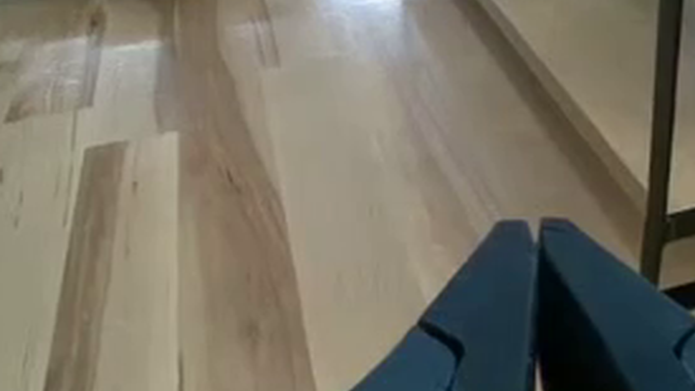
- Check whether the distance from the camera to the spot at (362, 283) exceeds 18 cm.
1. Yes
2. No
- 1.
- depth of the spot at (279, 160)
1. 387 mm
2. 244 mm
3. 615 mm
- 1.
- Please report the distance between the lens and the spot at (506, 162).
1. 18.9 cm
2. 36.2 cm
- 2.
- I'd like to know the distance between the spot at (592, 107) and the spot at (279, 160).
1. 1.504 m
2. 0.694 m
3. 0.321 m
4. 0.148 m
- 4.
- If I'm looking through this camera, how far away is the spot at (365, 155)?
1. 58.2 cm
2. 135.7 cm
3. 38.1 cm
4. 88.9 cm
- 3.
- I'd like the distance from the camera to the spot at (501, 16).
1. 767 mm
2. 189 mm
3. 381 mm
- 3.
